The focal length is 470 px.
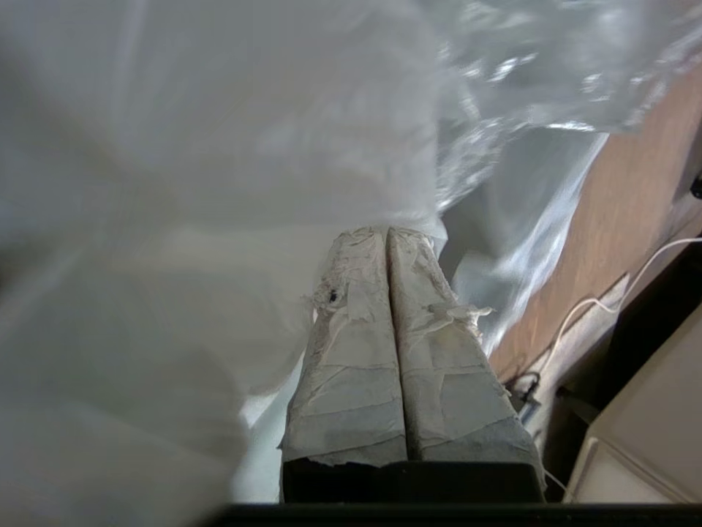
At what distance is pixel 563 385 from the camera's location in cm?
129.2

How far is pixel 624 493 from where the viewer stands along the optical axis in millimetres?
1117

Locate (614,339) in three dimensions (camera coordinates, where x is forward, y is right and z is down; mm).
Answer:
(1427, 796, 230)

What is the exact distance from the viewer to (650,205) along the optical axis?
3.635 ft

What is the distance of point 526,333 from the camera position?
0.991m

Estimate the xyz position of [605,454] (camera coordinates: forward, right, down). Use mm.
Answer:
(1140, 617, 463)

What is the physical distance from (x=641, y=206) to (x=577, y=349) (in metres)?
0.399

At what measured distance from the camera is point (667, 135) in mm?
986

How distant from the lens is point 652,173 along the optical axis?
1.026 metres

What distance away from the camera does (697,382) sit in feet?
3.884

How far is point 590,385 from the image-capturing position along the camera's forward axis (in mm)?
1449

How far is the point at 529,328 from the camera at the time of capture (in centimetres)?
98.9

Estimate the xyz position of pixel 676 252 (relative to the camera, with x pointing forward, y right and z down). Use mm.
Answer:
(1434, 987, -34)
